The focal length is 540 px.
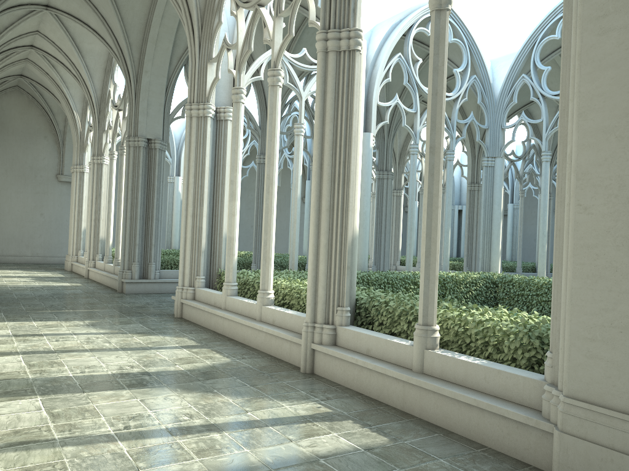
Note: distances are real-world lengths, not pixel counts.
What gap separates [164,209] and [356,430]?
24557mm

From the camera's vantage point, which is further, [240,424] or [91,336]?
[91,336]

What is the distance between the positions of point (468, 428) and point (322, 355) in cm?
217

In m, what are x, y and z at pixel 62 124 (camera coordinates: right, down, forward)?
(-11.34, -4.99, 24.50)

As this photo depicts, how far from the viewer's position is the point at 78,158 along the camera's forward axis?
68.6 ft

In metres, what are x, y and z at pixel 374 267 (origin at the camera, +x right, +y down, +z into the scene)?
(2.06, 1.09, 18.76)

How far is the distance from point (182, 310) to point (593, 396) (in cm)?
804

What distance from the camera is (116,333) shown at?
8.36 meters

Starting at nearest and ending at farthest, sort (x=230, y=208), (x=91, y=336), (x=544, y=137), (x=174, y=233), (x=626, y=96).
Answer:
(x=626, y=96), (x=91, y=336), (x=230, y=208), (x=544, y=137), (x=174, y=233)

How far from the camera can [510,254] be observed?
97.4 ft

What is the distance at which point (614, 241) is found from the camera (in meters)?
3.45

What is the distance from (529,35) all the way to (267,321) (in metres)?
10.9

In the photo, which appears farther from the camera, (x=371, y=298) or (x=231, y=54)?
(x=231, y=54)

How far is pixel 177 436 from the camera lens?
13.8 feet

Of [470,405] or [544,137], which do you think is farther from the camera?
[544,137]

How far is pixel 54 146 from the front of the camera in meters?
24.8

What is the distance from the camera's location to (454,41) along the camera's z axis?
14111 millimetres

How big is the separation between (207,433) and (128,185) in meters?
11.1

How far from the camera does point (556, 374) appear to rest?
396 cm

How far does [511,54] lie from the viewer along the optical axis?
1645cm

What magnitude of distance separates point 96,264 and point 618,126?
17.1 m

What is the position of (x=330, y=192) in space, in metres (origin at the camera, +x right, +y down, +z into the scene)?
(0.19, -0.50, 6.43)

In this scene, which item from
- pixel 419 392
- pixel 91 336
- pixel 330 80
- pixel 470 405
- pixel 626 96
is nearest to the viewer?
pixel 626 96
